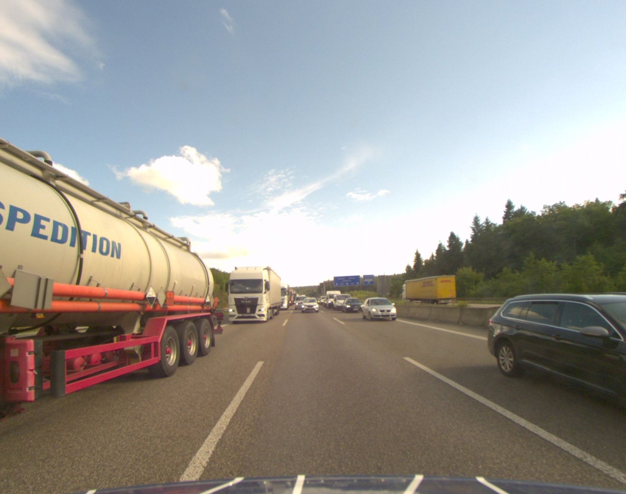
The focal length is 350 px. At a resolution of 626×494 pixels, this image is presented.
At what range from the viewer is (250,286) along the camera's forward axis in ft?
80.9

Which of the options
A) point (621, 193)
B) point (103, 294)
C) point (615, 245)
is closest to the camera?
point (103, 294)

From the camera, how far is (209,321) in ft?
32.5

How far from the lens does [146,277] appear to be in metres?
6.53

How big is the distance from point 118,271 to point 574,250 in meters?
89.6

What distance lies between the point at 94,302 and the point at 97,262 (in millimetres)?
684

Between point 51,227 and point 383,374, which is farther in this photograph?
point 383,374

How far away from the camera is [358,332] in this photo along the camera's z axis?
15536 mm

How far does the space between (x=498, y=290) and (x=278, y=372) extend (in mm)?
55567

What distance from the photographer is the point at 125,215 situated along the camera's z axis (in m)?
6.65

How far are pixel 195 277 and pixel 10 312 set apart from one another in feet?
20.7

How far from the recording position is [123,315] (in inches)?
215

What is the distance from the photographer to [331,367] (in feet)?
26.2

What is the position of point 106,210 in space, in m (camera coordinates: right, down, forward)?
(-3.65, -0.62, 6.19)

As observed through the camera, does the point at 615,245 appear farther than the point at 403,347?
Yes

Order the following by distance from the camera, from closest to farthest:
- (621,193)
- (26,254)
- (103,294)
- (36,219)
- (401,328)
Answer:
1. (26,254)
2. (36,219)
3. (103,294)
4. (401,328)
5. (621,193)

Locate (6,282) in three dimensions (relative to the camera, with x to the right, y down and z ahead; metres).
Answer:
(-3.21, 0.38, 3.52)

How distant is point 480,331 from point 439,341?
3688mm

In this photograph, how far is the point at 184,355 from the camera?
24.9ft

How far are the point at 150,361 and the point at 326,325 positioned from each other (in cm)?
1460

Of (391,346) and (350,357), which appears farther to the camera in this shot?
(391,346)

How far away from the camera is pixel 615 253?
6485 centimetres

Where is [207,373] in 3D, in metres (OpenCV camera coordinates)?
(-2.47, 2.95, 7.70)
